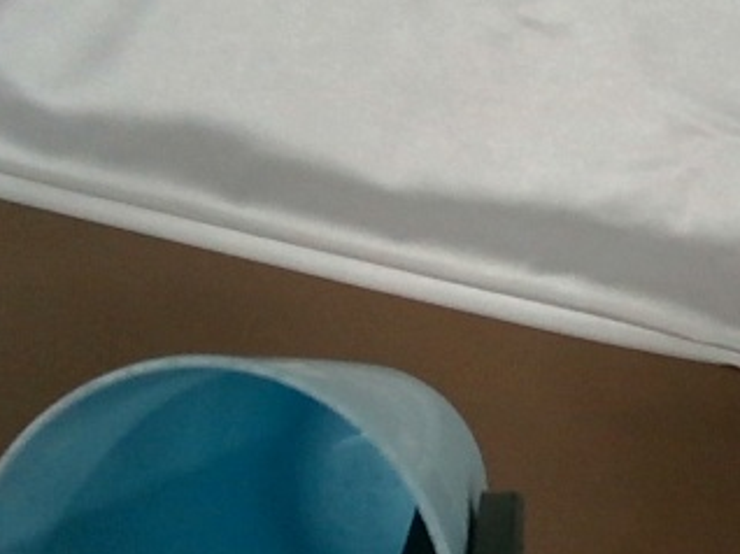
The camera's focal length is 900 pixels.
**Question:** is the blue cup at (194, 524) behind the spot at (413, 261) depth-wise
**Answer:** no

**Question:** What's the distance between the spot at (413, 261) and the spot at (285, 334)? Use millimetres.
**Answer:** approximately 67 mm

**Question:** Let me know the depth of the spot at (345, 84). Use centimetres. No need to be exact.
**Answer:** approximately 37 cm

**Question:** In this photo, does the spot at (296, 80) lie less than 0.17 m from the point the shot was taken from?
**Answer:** no

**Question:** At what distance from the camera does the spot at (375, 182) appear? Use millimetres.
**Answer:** approximately 376 mm

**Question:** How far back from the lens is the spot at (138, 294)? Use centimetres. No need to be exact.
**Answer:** approximately 41 cm

